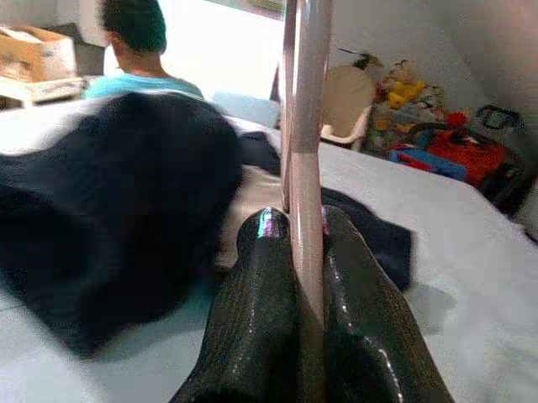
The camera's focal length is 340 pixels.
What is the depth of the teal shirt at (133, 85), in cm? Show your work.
Physical span ≈ 26.6 cm
Edges: (91, 86), (194, 85)
Span in the image = √((194 − 91)² + (86 − 85)²) = 103 px
Depth = focal length × physical span / span in the image = 340 × 26.6 / 103 = 87.8 cm
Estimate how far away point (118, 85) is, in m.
0.886
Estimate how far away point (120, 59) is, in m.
0.894
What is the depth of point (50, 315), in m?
0.162
